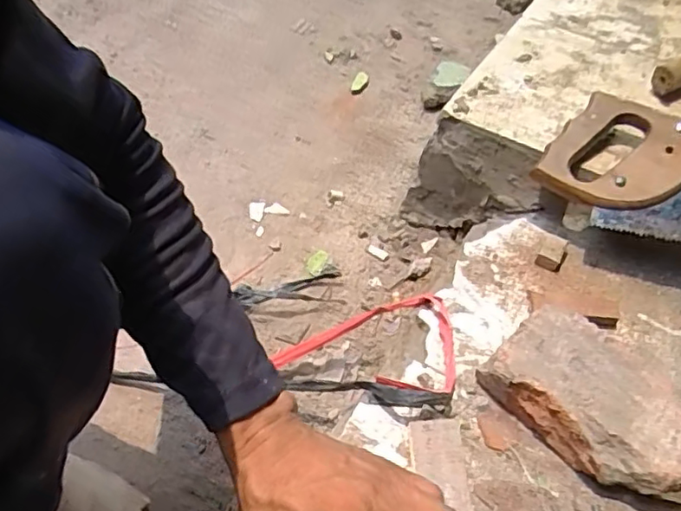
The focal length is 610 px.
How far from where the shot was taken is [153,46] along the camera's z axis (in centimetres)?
95.9

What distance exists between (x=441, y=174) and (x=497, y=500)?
0.354 m

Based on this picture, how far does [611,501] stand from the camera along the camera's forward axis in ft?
1.412

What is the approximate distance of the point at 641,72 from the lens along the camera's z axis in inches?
26.13

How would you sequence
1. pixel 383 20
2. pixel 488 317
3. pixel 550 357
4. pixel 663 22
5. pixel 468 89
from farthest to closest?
pixel 383 20, pixel 663 22, pixel 468 89, pixel 488 317, pixel 550 357

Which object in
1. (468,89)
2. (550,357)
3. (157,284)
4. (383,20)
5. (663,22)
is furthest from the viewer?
(383,20)

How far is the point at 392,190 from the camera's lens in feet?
2.534

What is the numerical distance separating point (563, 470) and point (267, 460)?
0.782 feet

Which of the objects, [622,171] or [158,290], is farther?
[622,171]

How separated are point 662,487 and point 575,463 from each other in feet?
0.194

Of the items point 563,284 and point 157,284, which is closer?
point 157,284

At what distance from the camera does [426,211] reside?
71.2 centimetres

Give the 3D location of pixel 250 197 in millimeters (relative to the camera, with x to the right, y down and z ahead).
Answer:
(-111, -70, 764)

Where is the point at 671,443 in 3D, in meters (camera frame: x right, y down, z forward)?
(0.233, 0.132, 0.414)

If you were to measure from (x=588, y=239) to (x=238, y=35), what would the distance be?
62.8 cm

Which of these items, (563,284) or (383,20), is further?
(383,20)

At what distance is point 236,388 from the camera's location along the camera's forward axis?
14.08 inches

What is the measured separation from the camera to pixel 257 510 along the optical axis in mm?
329

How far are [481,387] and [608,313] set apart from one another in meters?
0.136

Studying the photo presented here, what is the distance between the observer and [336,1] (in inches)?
40.63

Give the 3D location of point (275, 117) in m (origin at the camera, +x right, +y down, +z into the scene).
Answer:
(-0.089, -0.186, 0.858)

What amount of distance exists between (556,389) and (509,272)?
14.7 cm

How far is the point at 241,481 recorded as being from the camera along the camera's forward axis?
0.343 m
